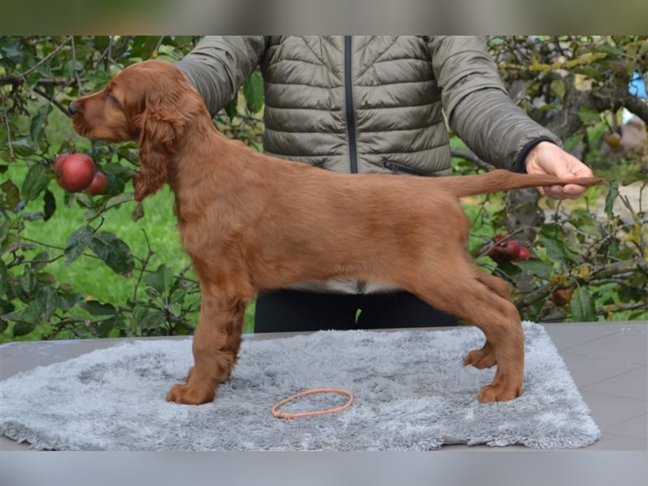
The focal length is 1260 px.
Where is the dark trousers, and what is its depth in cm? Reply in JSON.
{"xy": [343, 311], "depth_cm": 207.9}
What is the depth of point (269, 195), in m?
1.592
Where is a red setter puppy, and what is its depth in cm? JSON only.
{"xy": [300, 227], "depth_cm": 157.6}
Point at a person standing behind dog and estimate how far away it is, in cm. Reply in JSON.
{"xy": [373, 136], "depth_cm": 189.2}
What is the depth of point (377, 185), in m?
1.577
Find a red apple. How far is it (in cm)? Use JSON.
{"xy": [75, 172], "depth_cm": 180.5}
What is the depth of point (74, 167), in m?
1.804
